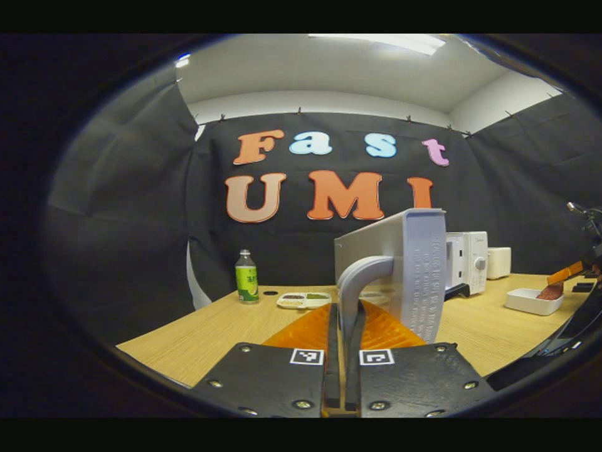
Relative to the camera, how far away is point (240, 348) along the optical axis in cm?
7.4

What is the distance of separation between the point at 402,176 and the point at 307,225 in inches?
22.75

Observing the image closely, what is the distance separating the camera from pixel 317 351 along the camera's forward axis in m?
0.072

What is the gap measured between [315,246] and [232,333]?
0.647 m

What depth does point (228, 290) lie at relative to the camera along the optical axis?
3.295ft

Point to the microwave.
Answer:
[466, 260]

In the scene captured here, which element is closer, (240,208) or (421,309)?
(421,309)

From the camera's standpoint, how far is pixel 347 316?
11.4cm

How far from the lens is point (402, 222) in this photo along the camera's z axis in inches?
4.44

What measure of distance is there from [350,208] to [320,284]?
0.441 meters

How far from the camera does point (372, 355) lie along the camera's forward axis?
0.214ft

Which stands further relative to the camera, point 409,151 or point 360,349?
point 409,151

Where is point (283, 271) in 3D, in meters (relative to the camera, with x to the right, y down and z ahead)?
(-0.091, 0.246, 0.939)

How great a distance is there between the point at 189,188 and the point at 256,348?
115.8cm

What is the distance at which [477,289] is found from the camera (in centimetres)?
38.4

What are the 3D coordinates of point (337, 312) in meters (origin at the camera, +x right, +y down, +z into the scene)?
(0.023, 0.068, 0.125)

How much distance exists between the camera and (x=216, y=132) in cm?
110.1

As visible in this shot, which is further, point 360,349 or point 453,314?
point 453,314
